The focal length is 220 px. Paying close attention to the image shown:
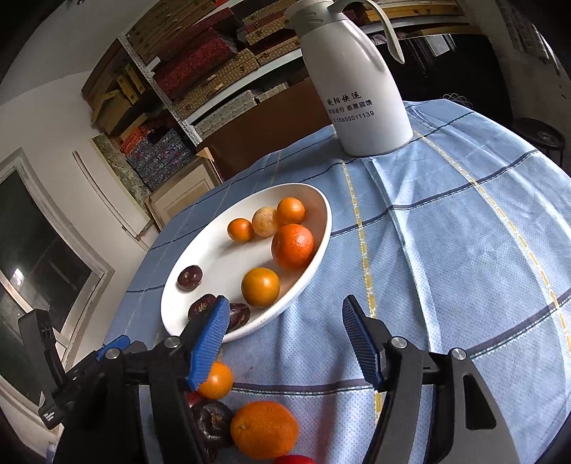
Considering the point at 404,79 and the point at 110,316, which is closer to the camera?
the point at 404,79

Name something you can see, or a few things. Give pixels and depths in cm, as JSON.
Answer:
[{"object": "white plate", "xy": [221, 257], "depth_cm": 32.6}, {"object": "dark fruit", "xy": [211, 420], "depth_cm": 11.9}, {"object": "tall white jug", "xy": [360, 89], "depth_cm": 25.2}]

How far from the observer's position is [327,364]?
0.148 meters

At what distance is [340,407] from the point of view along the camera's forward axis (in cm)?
11.6

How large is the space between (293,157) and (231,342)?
424mm

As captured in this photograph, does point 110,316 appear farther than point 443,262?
Yes

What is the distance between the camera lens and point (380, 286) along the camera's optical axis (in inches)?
6.75

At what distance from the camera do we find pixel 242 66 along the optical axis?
0.827 meters

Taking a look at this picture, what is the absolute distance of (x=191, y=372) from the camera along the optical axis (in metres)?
0.063

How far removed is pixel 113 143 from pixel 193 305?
5.646 feet

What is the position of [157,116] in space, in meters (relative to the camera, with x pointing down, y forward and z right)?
(-0.956, 1.239, -0.980)

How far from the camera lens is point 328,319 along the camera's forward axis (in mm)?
174

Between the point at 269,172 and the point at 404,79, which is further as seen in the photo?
the point at 404,79

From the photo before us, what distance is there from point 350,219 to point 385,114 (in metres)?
0.187

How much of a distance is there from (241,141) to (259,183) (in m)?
0.776

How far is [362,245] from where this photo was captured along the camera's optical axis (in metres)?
0.214

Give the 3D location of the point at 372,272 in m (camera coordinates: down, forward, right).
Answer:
(0.026, 0.185, 0.076)

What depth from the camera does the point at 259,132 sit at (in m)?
1.070
